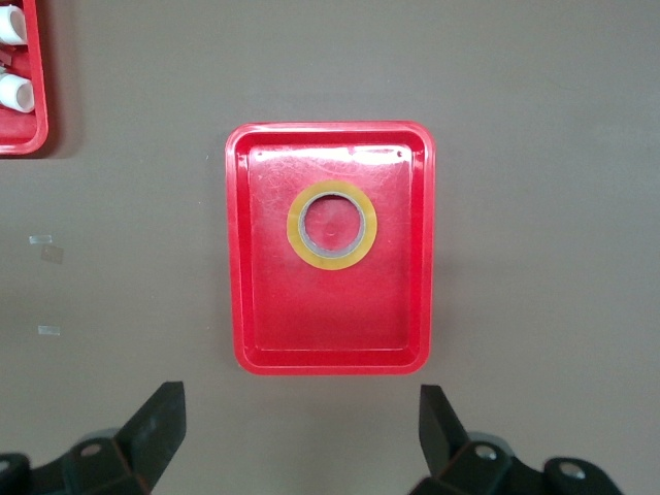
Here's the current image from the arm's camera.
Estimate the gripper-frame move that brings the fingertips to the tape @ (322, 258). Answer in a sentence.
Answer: Your fingertips get to the tape @ (322, 258) if you move the hand 0.1 cm to the right, 1.0 cm up and 33.6 cm forward.
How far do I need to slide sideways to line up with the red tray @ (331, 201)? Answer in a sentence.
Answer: I need to move sideways to line up with the red tray @ (331, 201), and the move is 1.3 cm to the right.
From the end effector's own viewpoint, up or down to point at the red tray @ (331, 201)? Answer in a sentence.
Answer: To be aimed dead at the red tray @ (331, 201), I should move in my camera view up.
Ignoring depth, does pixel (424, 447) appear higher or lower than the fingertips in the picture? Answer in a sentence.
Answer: Pixel (424, 447) is lower in the picture.
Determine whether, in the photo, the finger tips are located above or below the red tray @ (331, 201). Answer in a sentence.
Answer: In the photo, the finger tips are below the red tray @ (331, 201).
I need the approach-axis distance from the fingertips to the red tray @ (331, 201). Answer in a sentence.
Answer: The forward offset of the red tray @ (331, 201) from the gripper's fingertips along the gripper's pointing direction is 38.5 cm.
